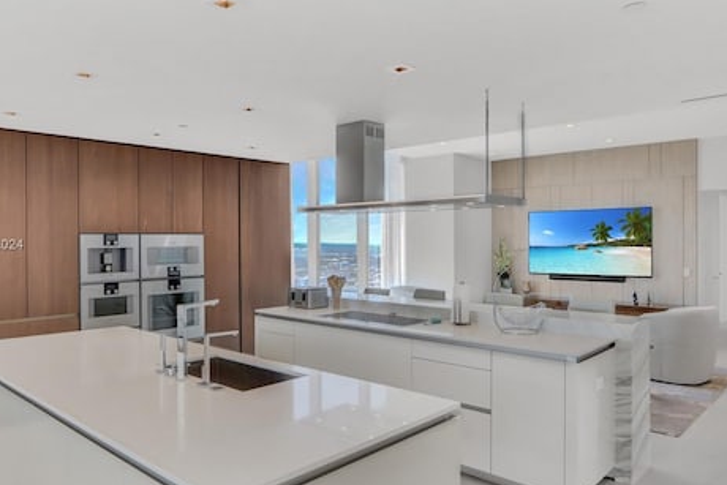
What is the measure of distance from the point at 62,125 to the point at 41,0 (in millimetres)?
2452

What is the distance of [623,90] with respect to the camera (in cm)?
347

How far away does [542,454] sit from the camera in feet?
10.2

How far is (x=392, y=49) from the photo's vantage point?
2641mm

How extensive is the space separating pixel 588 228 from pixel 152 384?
7.72 metres

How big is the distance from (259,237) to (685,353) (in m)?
4.42

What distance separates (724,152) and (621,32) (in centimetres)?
626

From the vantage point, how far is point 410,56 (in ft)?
9.00

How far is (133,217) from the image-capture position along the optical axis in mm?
5064

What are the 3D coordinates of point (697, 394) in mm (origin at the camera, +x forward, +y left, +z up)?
(5329, -3032, -1384)

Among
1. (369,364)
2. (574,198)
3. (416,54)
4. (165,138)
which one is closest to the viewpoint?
(416,54)

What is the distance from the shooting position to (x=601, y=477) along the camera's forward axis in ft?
10.9

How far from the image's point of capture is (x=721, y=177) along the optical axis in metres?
7.64

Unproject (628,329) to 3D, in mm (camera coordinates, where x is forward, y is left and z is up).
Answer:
(3462, -1570, -519)

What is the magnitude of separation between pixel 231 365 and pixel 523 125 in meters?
2.76

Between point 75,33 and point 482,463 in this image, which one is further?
point 482,463

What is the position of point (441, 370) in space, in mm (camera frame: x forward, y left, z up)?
(3507, -477, -791)

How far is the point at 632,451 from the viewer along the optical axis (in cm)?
340

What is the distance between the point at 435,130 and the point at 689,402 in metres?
3.25

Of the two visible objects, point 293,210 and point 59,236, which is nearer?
point 59,236

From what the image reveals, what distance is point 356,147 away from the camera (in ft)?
13.8

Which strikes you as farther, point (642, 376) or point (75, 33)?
point (642, 376)

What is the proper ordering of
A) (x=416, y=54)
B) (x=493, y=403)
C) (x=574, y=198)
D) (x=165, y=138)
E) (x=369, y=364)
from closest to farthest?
(x=416, y=54)
(x=493, y=403)
(x=369, y=364)
(x=165, y=138)
(x=574, y=198)
